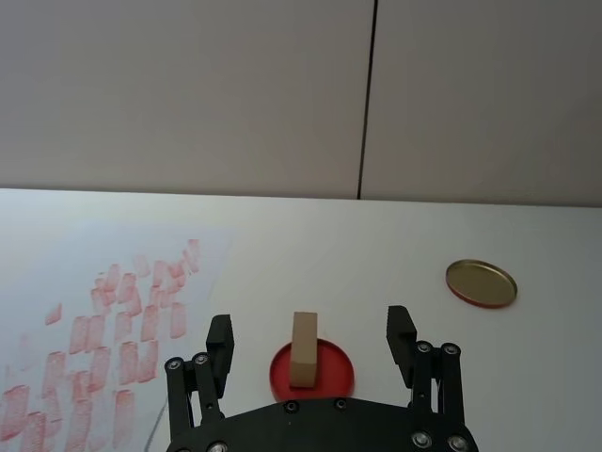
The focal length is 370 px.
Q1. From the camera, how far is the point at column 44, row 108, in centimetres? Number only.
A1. 46.4

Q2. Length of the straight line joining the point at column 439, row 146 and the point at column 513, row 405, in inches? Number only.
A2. 11.3

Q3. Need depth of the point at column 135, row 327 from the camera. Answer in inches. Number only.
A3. 13.0

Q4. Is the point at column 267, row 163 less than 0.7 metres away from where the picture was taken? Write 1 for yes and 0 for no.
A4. 1

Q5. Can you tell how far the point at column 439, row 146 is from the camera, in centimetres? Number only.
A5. 44.5

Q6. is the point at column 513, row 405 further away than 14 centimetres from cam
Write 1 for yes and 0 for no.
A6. 1

